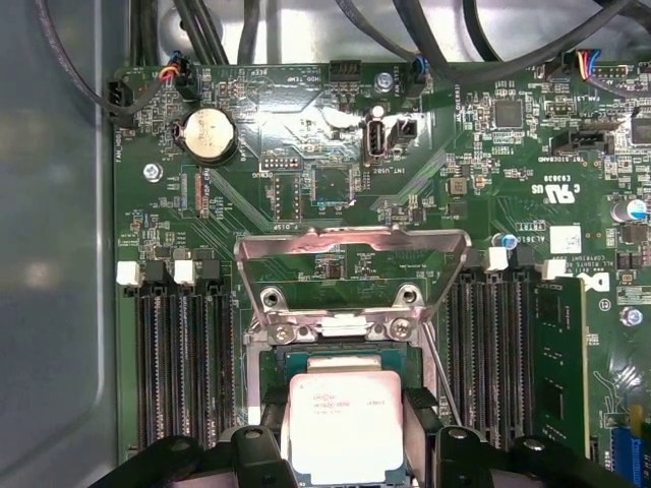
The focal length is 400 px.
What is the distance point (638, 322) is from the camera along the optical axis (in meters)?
0.17

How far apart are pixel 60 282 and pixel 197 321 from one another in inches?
1.96

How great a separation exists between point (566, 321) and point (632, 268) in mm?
54

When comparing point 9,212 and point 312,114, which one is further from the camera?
point 312,114

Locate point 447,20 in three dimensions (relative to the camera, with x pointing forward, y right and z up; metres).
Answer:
(0.181, 0.055, 0.104)

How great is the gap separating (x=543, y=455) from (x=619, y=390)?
0.10 m

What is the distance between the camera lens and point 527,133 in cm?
16.8

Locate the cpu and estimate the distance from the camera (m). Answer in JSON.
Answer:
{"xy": [345, 412], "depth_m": 0.146}

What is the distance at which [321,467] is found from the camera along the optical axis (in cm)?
14.7

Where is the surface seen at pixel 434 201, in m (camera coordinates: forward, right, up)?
(0.166, 0.045, 0.019)

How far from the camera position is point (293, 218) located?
0.539 ft

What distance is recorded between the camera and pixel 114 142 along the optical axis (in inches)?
6.40

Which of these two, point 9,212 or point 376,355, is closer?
point 9,212

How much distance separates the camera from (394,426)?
146 mm

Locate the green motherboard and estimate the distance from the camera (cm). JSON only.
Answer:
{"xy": [336, 194], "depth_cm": 16.5}

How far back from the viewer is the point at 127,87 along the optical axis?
0.16 meters

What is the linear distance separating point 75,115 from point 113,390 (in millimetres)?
106

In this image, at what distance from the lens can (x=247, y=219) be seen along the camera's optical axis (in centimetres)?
16.4

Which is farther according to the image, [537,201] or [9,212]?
[537,201]
